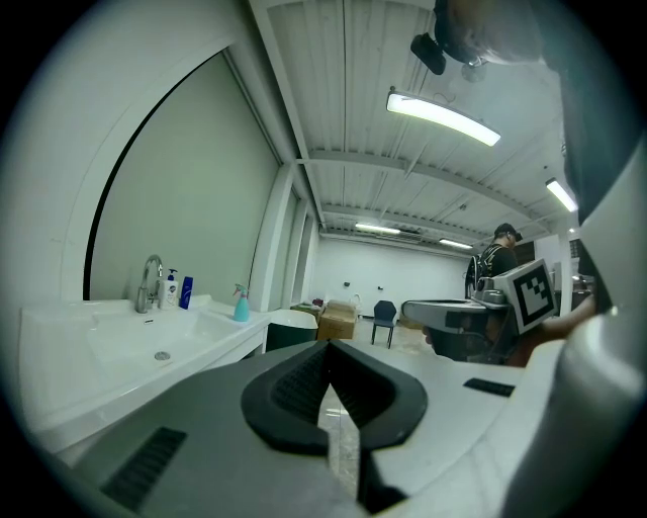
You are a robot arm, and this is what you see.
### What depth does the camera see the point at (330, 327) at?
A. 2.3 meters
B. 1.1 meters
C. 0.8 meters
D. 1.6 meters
A

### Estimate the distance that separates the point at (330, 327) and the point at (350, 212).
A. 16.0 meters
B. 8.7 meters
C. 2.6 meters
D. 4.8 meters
C

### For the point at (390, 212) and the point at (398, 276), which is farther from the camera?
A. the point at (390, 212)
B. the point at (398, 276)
B

